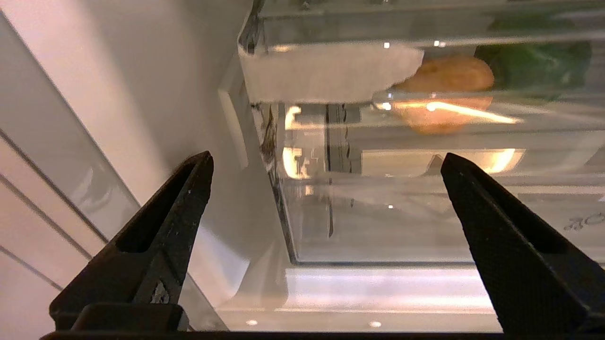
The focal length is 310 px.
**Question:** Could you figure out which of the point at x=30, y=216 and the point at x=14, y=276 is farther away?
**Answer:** Out of the point at x=30, y=216 and the point at x=14, y=276, the one further from the camera is the point at x=14, y=276.

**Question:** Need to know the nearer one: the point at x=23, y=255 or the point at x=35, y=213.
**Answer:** In this photo, of the point at x=23, y=255 and the point at x=35, y=213, the one closer to the camera is the point at x=35, y=213.

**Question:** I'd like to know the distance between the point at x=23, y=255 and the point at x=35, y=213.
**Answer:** Straight-line distance, the point at x=23, y=255 to the point at x=35, y=213: 6.5 centimeters.

